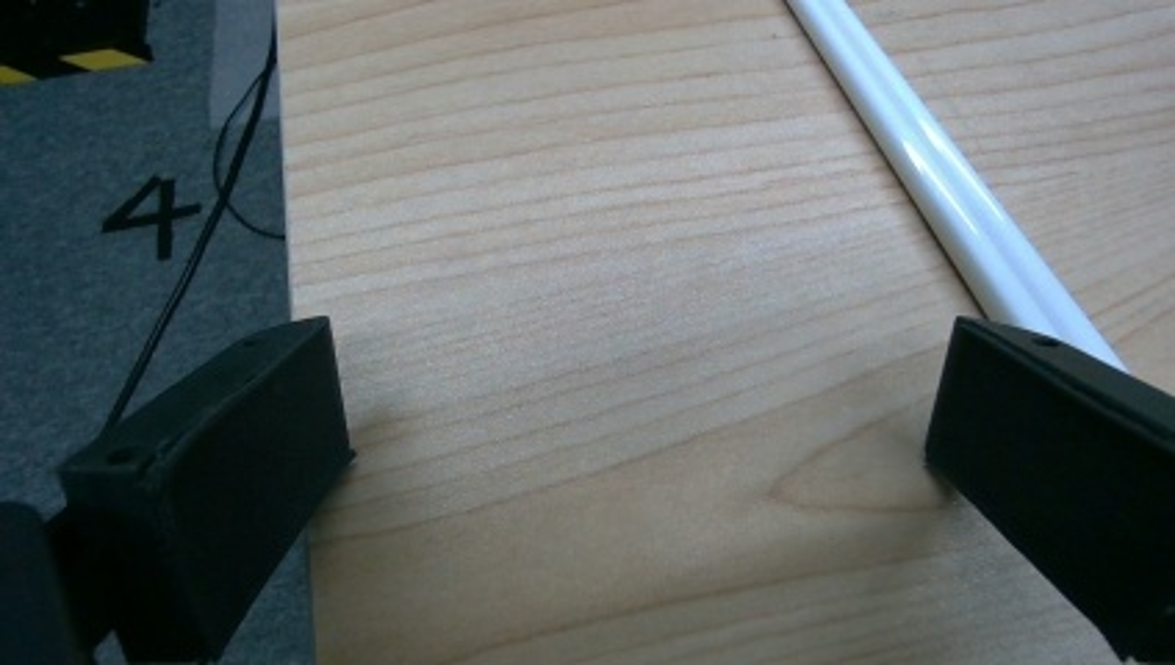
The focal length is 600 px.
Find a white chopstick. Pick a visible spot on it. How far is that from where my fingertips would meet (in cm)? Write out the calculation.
Where the fingertips would meet: pixel (641, 343), depth: about 11.2 cm
White chopstick: pixel (1018, 289), depth: about 10.2 cm
Forward = object depth - fingertip depth = 10.2 - 11.2 = -1.0 cm
Right of the fingertips: about 6.4 cm
Down from the fingertips: about -0.9 cm
Total distance = sqrt(forward^2 + right^2 + down^2) = sqrt((-1.0)^2 + 6.4^2 + (-0.9)^2) = 6.5 cm
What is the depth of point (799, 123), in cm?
12.4
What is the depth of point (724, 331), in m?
0.105
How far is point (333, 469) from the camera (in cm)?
8.6
